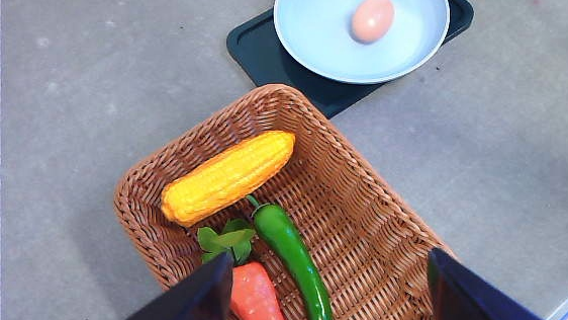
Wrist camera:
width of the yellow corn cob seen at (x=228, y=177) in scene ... 47 mm.
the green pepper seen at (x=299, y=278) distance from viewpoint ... 392 mm.
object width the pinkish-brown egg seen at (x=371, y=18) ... 60 mm.
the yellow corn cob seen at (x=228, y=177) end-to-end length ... 139 mm.
